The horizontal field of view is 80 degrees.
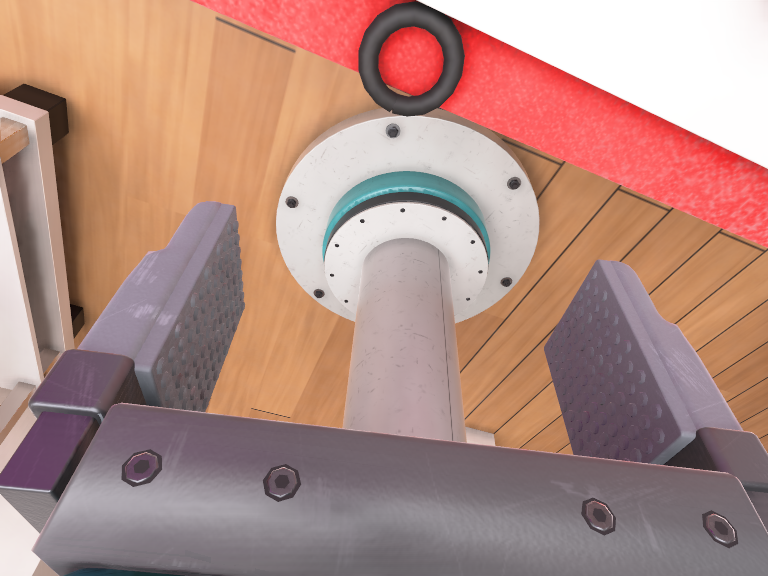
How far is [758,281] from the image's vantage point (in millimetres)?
1037

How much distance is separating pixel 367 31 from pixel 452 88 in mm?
57

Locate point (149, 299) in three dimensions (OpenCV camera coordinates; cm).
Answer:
(-4.5, 0.2, 8.7)

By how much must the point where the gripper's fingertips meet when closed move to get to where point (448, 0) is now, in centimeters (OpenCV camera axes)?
(2.6, -14.7, 10.3)

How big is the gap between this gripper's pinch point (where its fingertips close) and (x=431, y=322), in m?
0.557

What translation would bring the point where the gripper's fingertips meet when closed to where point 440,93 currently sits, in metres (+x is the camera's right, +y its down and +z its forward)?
(0.026, -0.114, 0.138)

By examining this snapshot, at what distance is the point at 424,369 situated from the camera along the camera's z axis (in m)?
0.611

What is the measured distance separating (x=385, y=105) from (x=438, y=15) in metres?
0.055

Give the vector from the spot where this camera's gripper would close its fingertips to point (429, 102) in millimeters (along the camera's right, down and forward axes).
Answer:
(20, -110, 142)

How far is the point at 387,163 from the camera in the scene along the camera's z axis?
0.828 meters

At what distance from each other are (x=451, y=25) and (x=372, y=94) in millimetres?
57

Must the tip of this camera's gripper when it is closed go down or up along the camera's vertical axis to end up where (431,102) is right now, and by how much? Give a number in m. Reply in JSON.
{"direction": "up", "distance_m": 0.110}

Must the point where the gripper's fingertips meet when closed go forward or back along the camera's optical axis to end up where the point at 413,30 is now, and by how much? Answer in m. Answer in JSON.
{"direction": "forward", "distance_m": 0.127}

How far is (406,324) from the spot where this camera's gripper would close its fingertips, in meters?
0.539

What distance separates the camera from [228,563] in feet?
0.170

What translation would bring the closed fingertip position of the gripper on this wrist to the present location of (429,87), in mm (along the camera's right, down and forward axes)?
(21, -122, 147)

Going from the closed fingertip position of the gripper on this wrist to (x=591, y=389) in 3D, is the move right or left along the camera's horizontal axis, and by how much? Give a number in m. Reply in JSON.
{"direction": "right", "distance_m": 0.045}

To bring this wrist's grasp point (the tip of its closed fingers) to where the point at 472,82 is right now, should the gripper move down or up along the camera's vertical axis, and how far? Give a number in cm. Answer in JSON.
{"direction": "up", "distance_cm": 12.3}

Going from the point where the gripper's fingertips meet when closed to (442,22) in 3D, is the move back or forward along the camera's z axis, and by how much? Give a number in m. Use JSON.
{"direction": "forward", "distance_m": 0.114}

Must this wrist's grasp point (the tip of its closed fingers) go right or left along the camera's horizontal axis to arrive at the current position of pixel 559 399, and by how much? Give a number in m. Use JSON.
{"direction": "right", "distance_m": 0.044}
